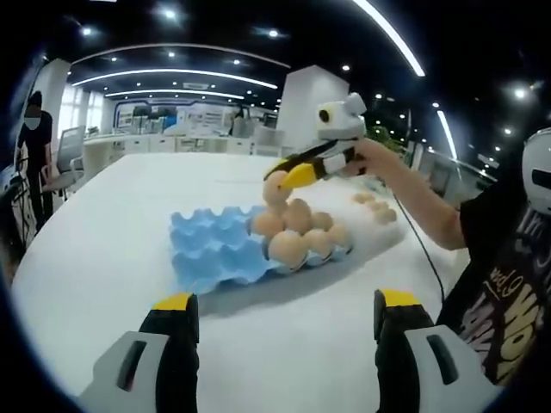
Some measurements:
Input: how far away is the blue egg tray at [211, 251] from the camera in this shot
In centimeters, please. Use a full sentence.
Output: Along the camera's viewing axis, the blue egg tray at [211, 251] is 17.2 cm out.
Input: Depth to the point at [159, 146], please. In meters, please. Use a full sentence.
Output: The point at [159, 146] has a depth from the camera of 1.998 m.
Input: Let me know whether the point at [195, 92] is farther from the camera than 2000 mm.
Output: Yes.
